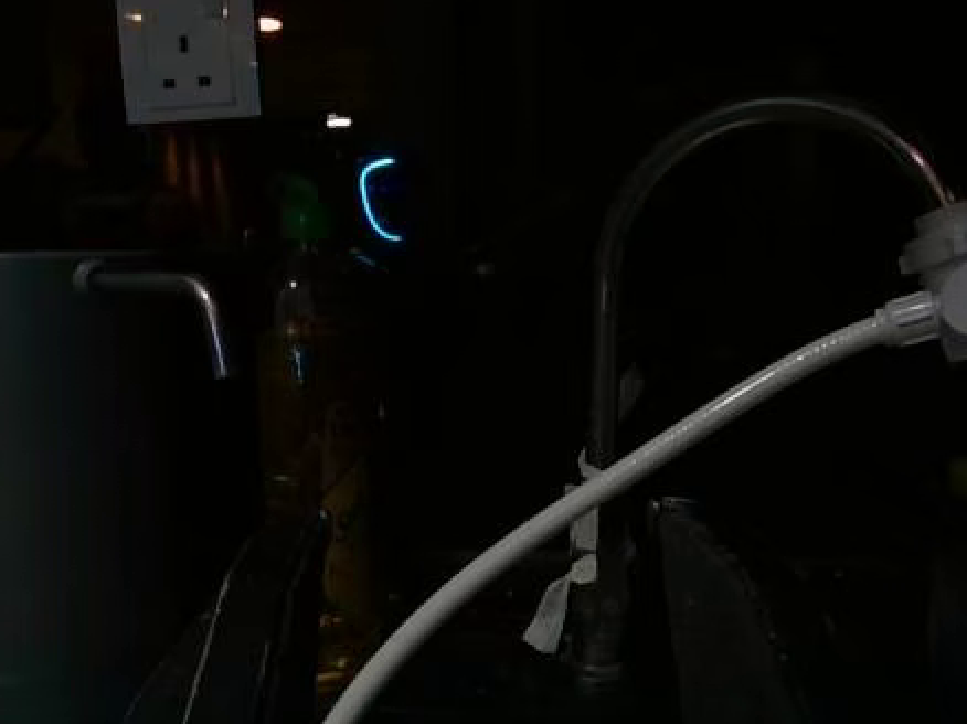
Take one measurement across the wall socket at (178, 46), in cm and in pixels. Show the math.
Real size ≈ 8.1 cm
Edge pixels: (119, 51), (254, 41)
Size in pixels = √((254 - 119)² + (51 - 41)²) = 135 px
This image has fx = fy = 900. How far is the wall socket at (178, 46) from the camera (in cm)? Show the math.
Depth = focal length × real size / size in pixels = 900 × 8.1 / 135 = 54.0 cm
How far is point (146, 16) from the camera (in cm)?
52.1
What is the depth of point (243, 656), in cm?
7.6
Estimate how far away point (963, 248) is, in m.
0.344
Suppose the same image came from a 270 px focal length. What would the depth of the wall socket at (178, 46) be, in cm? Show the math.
Depth = focal length × real size / size in pixels = 270 × 8.1 / 135 = 16.2 cm
